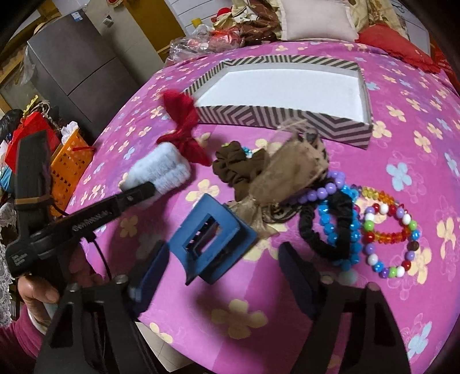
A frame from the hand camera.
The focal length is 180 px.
1. In terms of the image's left and right, which way does the brown scrunchie at (237, 170) go to reach the black scrunchie at (339, 203)?
Right
2. Would getting the black scrunchie at (339, 203) to the brown scrunchie at (237, 170) involve moving it closer to the camera or farther from the camera?
Farther
3. quick one: does the black scrunchie at (339, 203) move right or left to get to the blue clip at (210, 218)?
Left
4. Is the blue clip too wide relative to a 0.03 m gripper opening? Answer yes or no.
Yes
